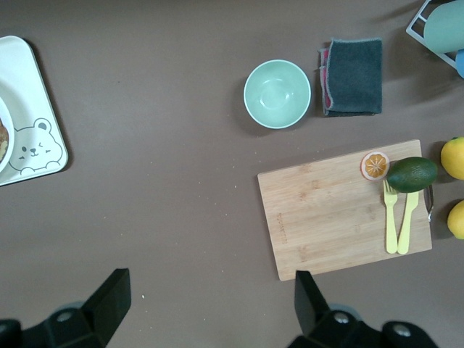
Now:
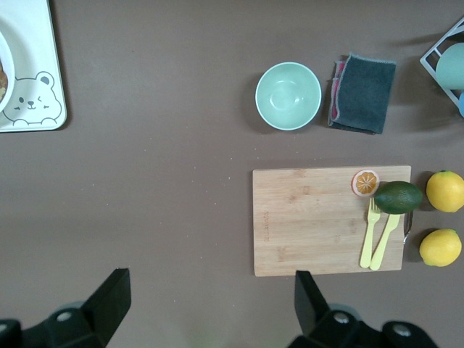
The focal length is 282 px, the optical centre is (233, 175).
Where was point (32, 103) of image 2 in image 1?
[34, 150]
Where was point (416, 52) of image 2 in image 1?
[400, 23]
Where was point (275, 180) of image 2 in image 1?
[281, 181]
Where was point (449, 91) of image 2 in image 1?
[444, 55]
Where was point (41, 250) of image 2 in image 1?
[67, 290]
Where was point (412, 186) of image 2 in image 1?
[425, 160]
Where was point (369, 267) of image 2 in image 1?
[397, 251]
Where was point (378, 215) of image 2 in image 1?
[395, 196]
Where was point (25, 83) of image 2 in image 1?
[24, 132]
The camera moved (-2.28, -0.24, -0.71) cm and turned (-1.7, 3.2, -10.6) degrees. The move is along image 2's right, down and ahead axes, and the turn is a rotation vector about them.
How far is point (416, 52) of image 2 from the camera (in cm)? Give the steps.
Match in image 1: (400, 23)
Lens distortion: small
With the camera's turn undone = (400, 23) rotated by (1.7, -3.2, 10.6) degrees = (407, 49)
Disparity in x = 407 - 416 = -9 px, too small to triangulate
Estimated depth ~ 54.5 cm
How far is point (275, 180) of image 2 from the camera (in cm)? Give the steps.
Match in image 1: (281, 181)
Lens distortion: small
With the camera's turn undone = (281, 181) rotated by (1.7, -3.2, 10.6) degrees = (264, 180)
Disparity in x = 264 - 275 = -11 px
Pixels from centre = 264 - 233 = 31 px
Depth = (focal length * move right - pixels from centre * move ahead) / disparity = (282 * (-2.28) - 31 * (-0.71)) / (-11) = (-642.96 - (-22.01)) / (-11) = -620.95 / (-11) = 56.5 cm
